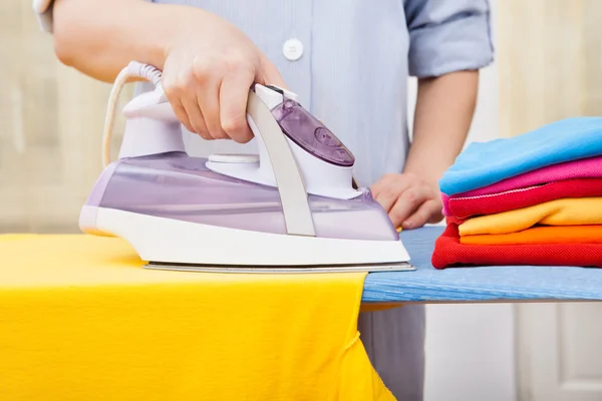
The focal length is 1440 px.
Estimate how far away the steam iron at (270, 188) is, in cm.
114.7
